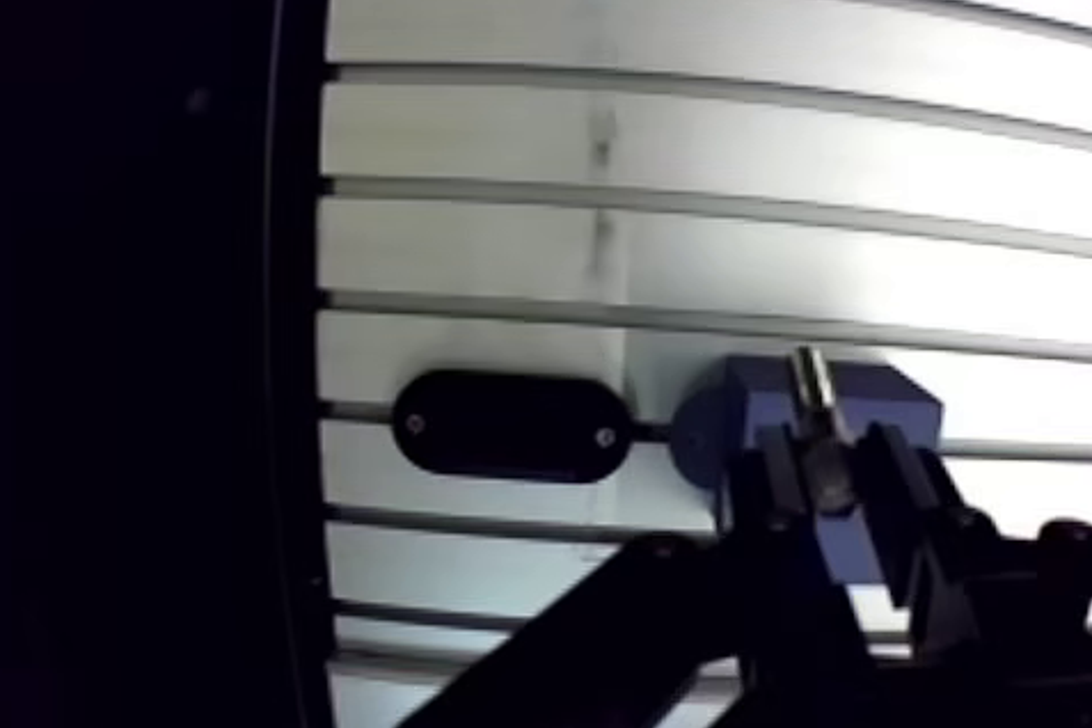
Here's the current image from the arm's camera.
The image puts the black oblong holder near column 486, row 424 at a depth of 36.6 cm.
Edge to edge, the black oblong holder near column 486, row 424 spans 4.3 cm.
Measured along its longest side, the black oblong holder near column 486, row 424 is about 10.4 cm.
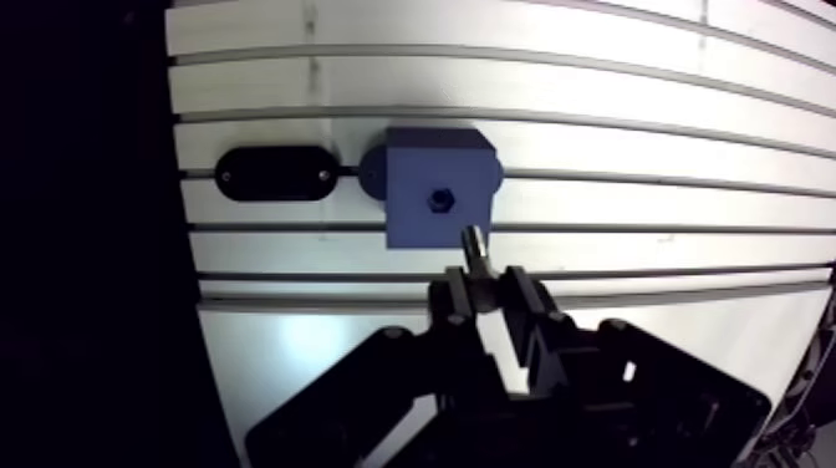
The image puts the black oblong holder near column 263, row 173 at a depth of 37.4 cm.
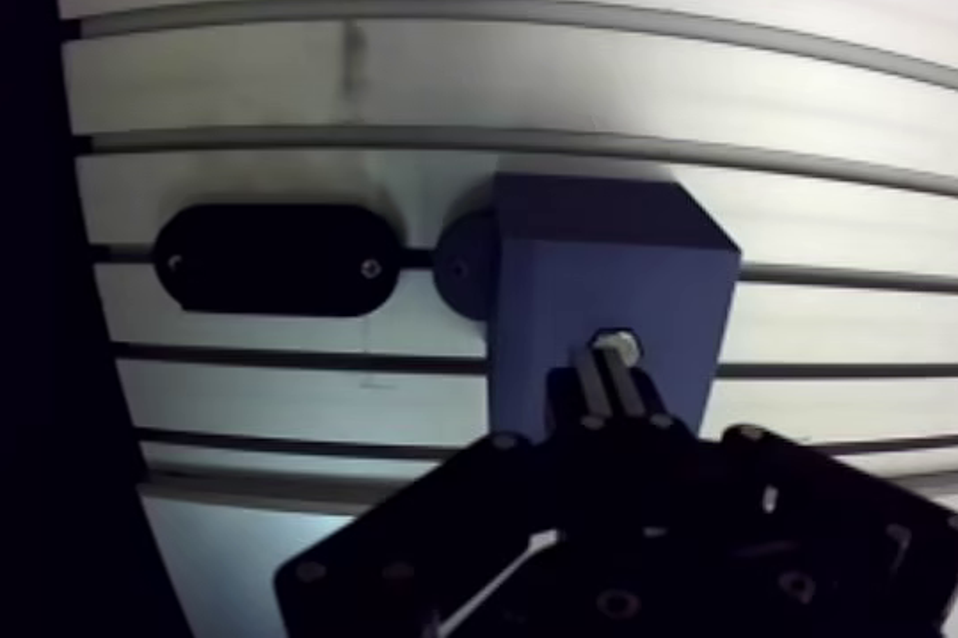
The image puts the black oblong holder near column 253, row 258 at a depth of 26.0 cm.
